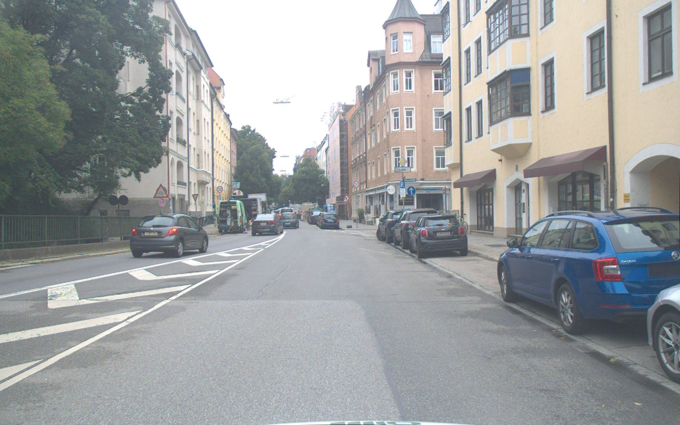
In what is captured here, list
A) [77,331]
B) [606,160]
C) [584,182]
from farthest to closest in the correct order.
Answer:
[584,182]
[606,160]
[77,331]

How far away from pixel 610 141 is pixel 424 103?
34.7 metres

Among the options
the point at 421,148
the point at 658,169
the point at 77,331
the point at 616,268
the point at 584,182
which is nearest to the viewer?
the point at 616,268

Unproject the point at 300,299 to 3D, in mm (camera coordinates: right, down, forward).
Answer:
(-827, 1566, 10388)

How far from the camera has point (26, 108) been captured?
19.1 metres

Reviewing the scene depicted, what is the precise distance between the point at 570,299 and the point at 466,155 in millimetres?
26690

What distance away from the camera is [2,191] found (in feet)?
77.7

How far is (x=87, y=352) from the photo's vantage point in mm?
6354

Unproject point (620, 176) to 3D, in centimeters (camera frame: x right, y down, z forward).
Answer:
(851, -95, 1768)

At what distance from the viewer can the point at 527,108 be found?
24.3 meters

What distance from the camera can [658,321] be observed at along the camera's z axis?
5.67m

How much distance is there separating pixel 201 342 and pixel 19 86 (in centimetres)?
1683

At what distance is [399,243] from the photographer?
2717 cm

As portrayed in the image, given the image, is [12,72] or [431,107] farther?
[431,107]

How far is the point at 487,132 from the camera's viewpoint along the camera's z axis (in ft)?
97.2

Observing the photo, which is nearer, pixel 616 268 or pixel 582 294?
pixel 616 268

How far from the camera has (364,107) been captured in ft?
232

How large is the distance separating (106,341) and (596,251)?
5.99 metres

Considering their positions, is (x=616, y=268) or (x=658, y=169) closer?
(x=616, y=268)

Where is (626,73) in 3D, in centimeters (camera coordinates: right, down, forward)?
(847, -389, 1726)

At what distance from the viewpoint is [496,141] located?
26.1 metres

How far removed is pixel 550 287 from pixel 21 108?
58.6 ft

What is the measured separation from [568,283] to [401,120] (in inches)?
1769
